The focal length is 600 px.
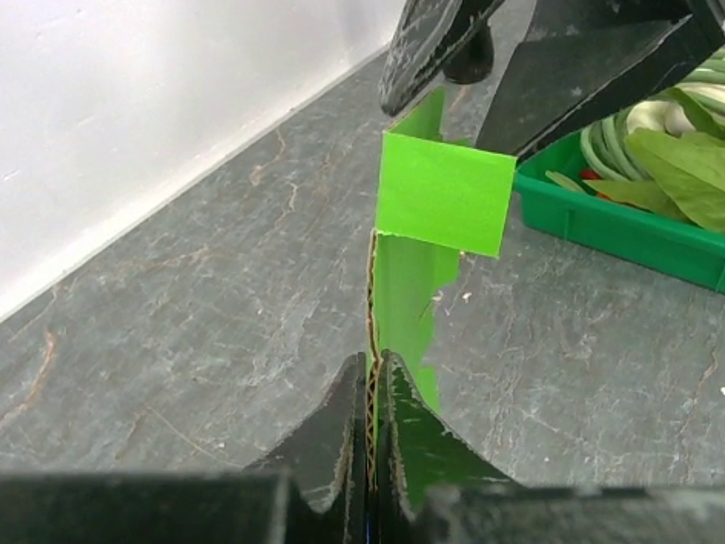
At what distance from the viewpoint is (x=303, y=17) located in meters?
0.743

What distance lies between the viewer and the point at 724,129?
0.419 m

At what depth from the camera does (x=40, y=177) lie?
600mm

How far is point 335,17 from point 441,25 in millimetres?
665

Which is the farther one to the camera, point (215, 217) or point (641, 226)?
point (215, 217)

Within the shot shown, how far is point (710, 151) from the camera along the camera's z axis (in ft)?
1.327

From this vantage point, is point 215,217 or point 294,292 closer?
point 294,292

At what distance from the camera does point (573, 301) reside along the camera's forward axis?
481 mm

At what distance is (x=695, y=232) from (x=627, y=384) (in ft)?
0.391

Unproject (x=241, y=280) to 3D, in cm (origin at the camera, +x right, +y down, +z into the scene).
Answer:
(-11.3, 0.8, 57.0)

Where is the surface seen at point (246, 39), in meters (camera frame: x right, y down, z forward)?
(-0.132, -0.266, 0.701)

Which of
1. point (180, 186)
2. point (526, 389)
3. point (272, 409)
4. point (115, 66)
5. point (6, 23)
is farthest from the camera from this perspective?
point (180, 186)

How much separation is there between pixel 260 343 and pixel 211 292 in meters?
0.086

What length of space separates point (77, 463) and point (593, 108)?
1.489ft

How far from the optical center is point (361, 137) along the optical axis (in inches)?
27.10

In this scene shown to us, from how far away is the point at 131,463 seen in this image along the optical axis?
1.505ft

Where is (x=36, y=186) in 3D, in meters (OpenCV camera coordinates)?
(-0.319, -0.083, 0.600)

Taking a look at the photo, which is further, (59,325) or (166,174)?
(166,174)

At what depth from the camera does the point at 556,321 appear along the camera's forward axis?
0.471 metres

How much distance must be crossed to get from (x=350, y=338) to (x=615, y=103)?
0.342m

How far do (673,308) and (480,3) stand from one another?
37.9 cm

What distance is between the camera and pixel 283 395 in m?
0.474

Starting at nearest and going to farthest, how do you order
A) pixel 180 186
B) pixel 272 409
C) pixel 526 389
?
pixel 526 389, pixel 272 409, pixel 180 186
